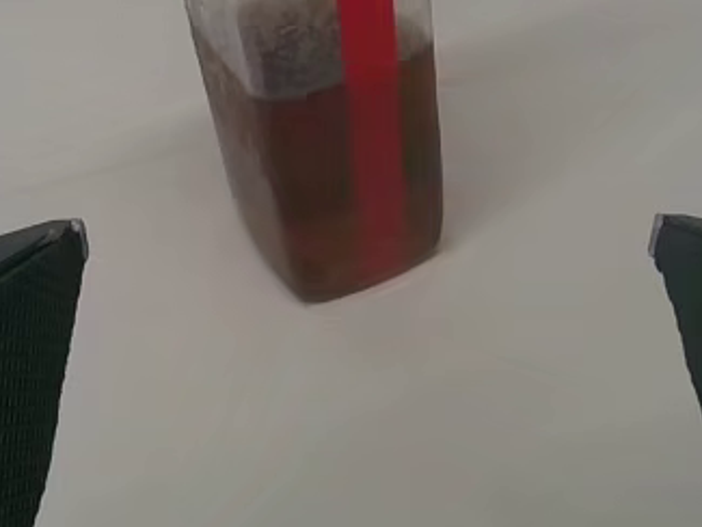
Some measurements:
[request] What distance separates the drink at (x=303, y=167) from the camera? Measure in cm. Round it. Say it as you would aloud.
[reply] eighteen centimetres
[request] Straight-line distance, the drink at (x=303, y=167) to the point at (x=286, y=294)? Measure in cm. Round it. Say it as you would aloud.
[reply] four centimetres
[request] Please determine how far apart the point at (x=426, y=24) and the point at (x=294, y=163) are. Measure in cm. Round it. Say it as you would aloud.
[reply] four centimetres
